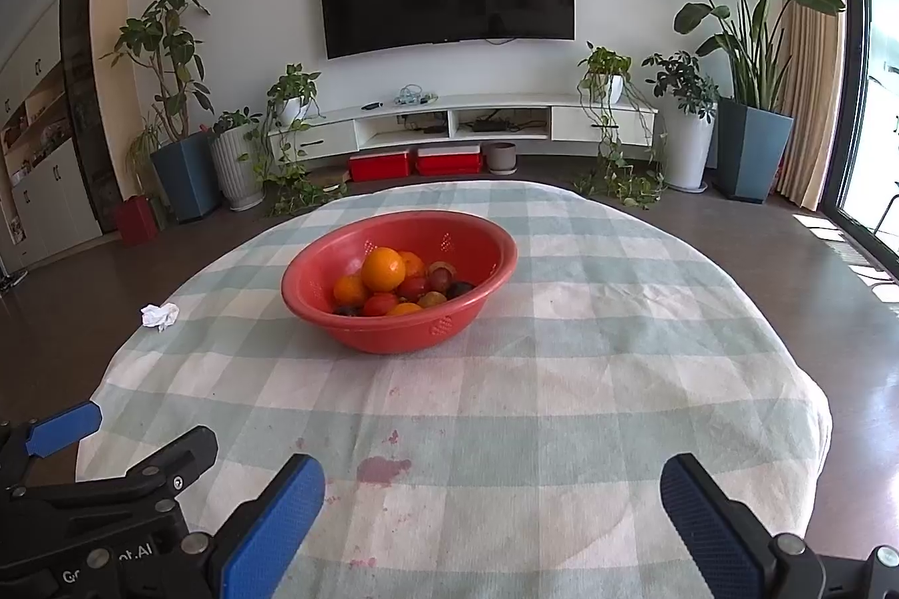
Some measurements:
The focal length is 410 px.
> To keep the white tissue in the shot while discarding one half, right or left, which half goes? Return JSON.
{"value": "right"}
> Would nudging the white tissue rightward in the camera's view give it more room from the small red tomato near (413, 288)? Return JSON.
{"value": "no"}
